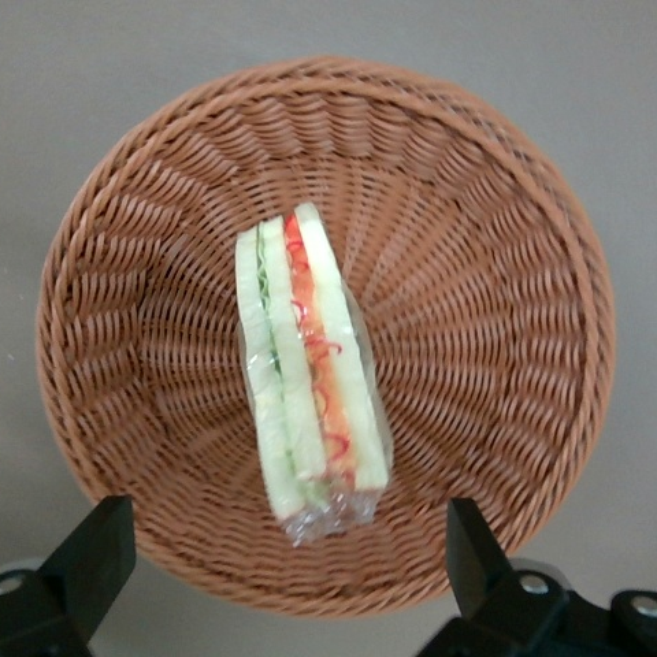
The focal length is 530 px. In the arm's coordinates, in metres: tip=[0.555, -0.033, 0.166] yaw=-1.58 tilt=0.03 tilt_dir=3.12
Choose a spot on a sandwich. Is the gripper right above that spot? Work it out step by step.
Sandwich: pixel (310, 370)
Spot straight below the gripper: (301, 453)
Offset right in the picture ≈ 0.003 m
Offset up in the picture ≈ 0.026 m
Picture right, in the arm's axes = (cos(yaw), sin(yaw)) = (cos(-1.58), sin(-1.58)) = (-0.009, -1.000)
Picture up, in the arm's axes = (-sin(yaw), cos(yaw)) = (1.000, -0.009)
Move = offset right * picture right + offset up * picture up = 0.003 * (-0.009, -1.000) + 0.026 * (1.000, -0.009) = (0.026, -0.003) m
Target = tip + move = (0.555, -0.033) + (0.026, -0.003) = (0.581, -0.036) m
Length of the move = sqrt(0.026^2 + (-0.003)^2) = 0.026 m
Lined up (within 0.02 m)? 0.026 >= 0.02, so no
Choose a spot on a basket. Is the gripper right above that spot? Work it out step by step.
Basket: pixel (481, 274)
Spot straight below the gripper: (301, 453)
Offset right in the picture ≈ 0.095 m
Offset up in the picture ≈ 0.058 m
Picture right, in the arm's axes = (cos(yaw), sin(yaw)) = (cos(-1.58), sin(-1.58)) = (-0.009, -1.000)
Picture up, in the arm's axes = (-sin(yaw), cos(yaw)) = (1.000, -0.009)
Move = offset right * picture right + offset up * picture up = 0.095 * (-0.009, -1.000) + 0.058 * (1.000, -0.009) = (0.057, -0.096) m
Target = tip + move = (0.555, -0.033) + (0.057, -0.096) = (0.612, -0.129) m
Length of the move = sqrt(0.057^2 + (-0.096)^2) = 0.112 m
Lined up (within 0.02 m)? 0.112 >= 0.02, so no
